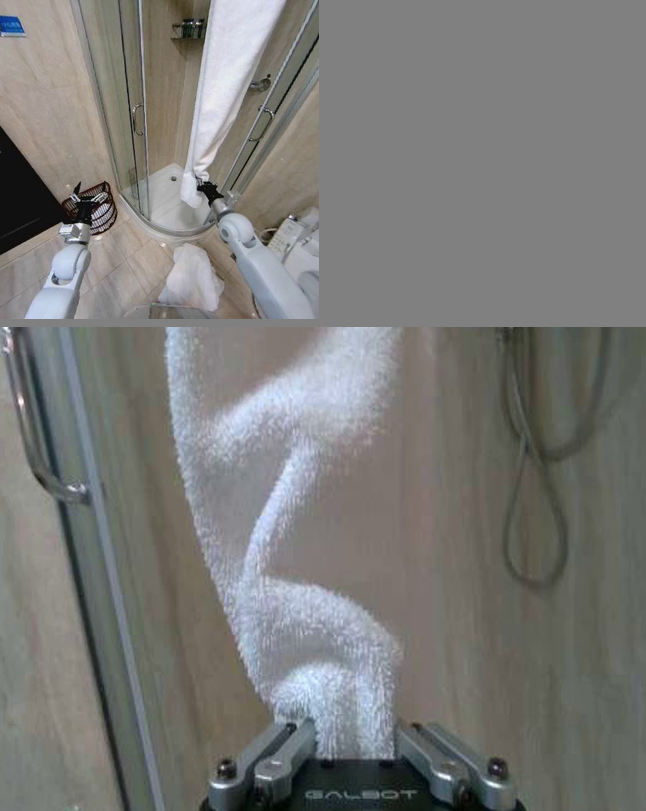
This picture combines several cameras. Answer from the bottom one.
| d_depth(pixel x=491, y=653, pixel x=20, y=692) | 23.0 centimetres |
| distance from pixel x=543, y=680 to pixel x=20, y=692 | 107.4 centimetres |
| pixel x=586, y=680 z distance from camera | 81.1 centimetres |
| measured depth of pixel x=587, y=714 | 81.5 centimetres |
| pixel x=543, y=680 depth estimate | 88.9 centimetres |
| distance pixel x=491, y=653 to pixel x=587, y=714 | 23.0 centimetres |
